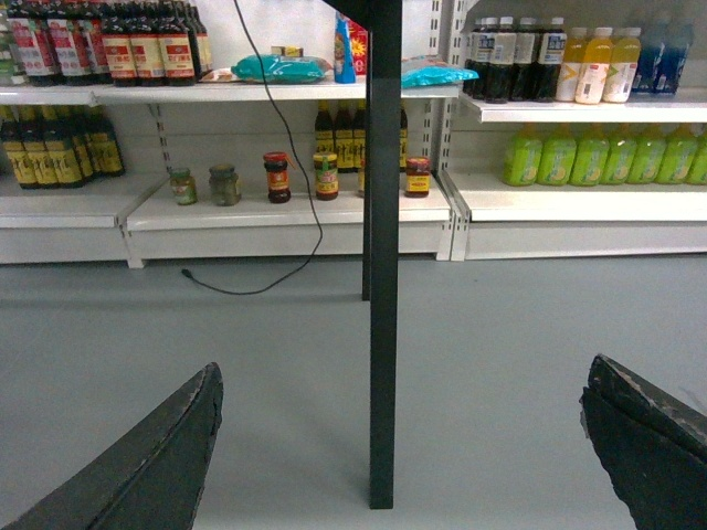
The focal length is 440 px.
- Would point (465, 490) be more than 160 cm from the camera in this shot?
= No.
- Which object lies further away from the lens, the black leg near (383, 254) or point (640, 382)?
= black leg near (383, 254)
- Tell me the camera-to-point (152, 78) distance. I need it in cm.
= 111.6
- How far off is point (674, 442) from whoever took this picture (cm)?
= 7.4
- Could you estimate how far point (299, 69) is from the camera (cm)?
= 110.2
